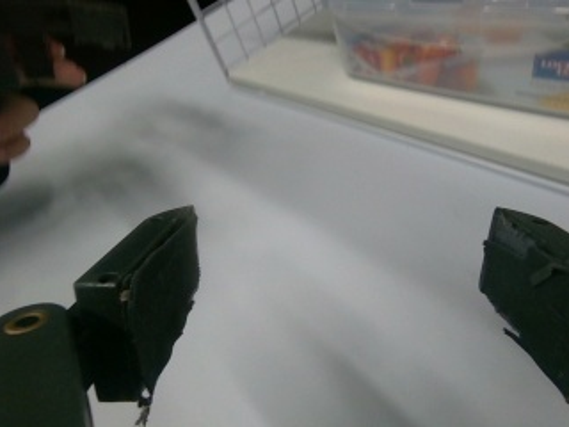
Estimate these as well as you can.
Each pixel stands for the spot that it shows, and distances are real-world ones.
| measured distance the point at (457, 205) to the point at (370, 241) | 0.050 m. |
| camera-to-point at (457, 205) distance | 0.200 m. |
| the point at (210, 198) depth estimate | 0.270 m. |
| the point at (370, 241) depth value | 0.203 m. |
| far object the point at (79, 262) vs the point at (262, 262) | The point at (79, 262). |
